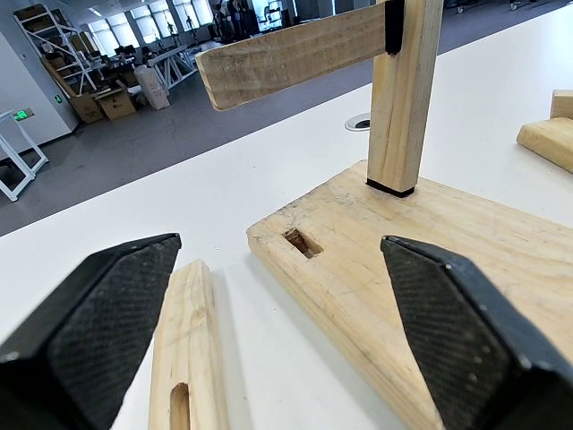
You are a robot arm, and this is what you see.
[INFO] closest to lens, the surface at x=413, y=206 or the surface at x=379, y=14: The surface at x=379, y=14
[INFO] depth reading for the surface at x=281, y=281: 202 mm
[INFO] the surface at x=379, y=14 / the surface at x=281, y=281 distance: 177 mm
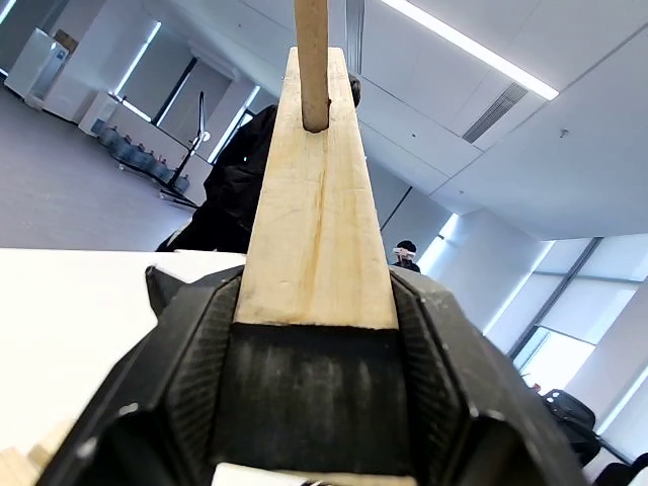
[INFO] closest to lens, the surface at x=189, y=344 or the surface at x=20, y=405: The surface at x=189, y=344
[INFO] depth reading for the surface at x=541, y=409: 51 mm
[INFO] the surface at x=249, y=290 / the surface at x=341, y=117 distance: 89 mm
